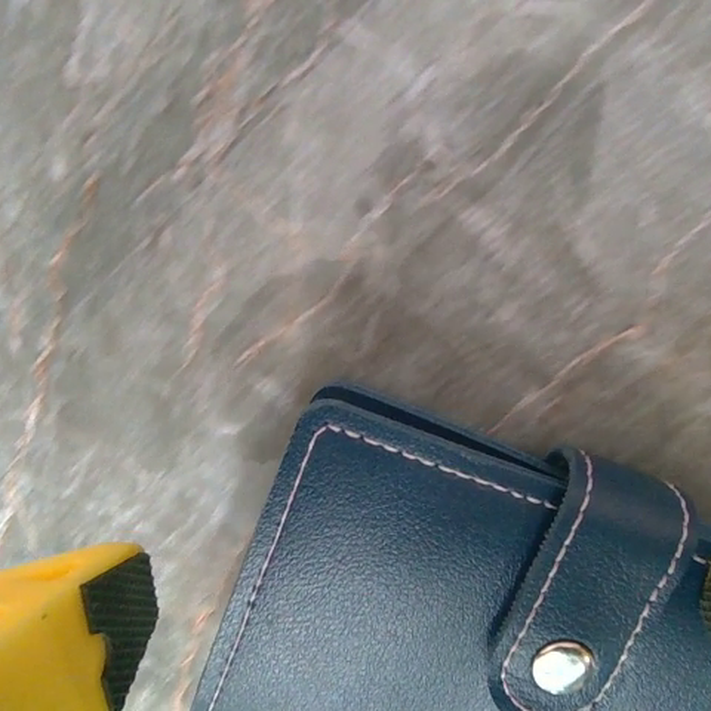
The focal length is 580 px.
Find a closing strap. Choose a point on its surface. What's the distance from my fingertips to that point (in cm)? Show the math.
Where the fingertips would meet: pixel (429, 568), depth ≈ 9.3 cm
Closing strap: pixel (603, 576), depth ≈ 8.8 cm
Ahead = object depth - fingertip depth = 8.8 - 9.3 = -0.5 cm
Right of the fingertips ≈ 2.7 cm
Down from the fingertips ≈ -0.1 cm
Straight-line distance = √(ahead² + right² + down²) = √((-0.5)² + 2.7² + (-0.1)²) = 2.7 cm
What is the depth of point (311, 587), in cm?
9.5
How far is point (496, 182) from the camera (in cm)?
8.8
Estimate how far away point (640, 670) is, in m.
0.097
